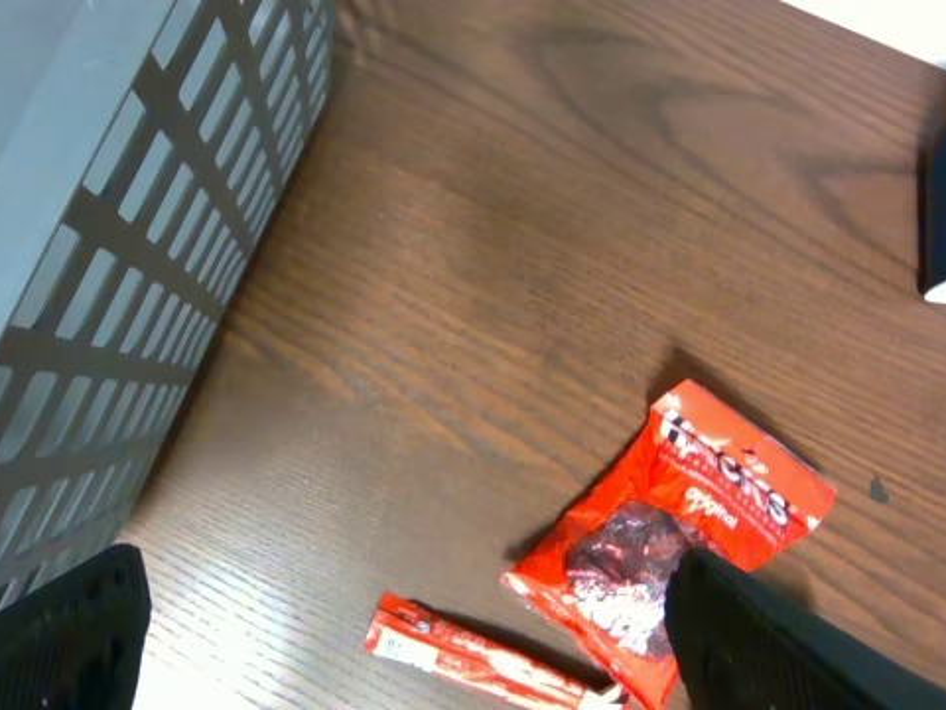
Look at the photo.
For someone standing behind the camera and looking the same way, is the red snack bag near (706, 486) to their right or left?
right
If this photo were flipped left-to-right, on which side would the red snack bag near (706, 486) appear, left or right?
left
